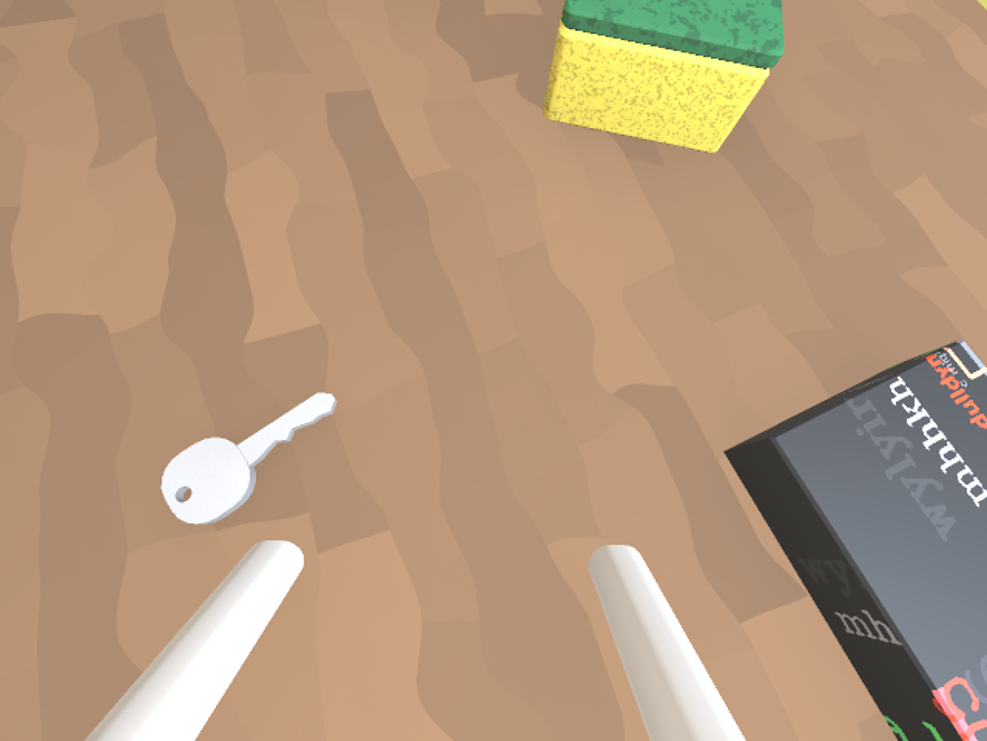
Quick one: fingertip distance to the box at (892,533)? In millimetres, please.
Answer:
106 mm
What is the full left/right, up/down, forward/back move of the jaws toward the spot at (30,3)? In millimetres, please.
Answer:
left 164 mm / up 166 mm / forward 107 mm
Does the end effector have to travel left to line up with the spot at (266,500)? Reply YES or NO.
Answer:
YES
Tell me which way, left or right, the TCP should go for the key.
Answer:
left
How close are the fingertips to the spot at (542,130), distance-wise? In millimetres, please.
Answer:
152 mm
